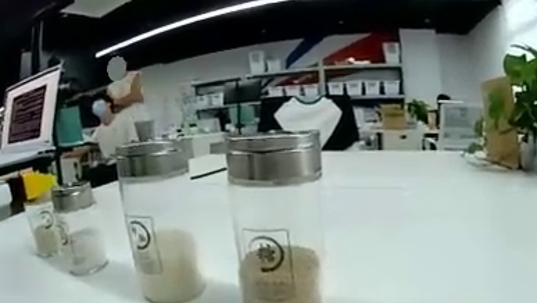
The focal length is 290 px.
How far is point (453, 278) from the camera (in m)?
0.19
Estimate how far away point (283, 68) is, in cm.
489.2
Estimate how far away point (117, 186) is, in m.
0.69
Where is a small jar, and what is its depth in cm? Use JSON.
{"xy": [272, 167], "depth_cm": 14.1}
